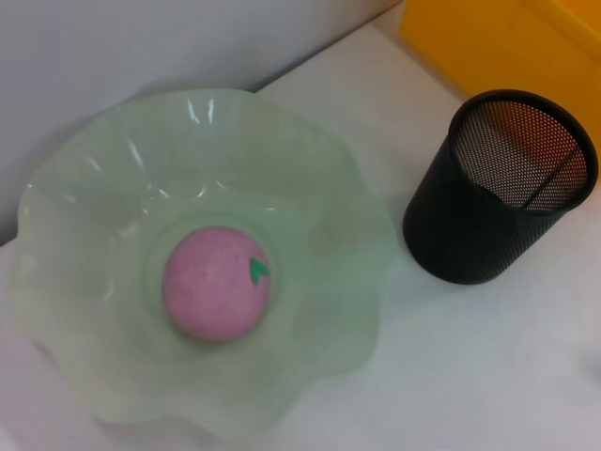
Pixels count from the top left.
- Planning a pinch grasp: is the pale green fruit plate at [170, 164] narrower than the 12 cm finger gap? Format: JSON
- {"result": false}
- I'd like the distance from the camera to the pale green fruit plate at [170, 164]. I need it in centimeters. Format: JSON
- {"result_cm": 38.9}
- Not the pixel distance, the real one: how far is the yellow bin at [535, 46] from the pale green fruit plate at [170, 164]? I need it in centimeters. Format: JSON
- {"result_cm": 25.6}
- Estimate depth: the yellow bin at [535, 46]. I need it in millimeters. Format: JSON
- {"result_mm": 383}
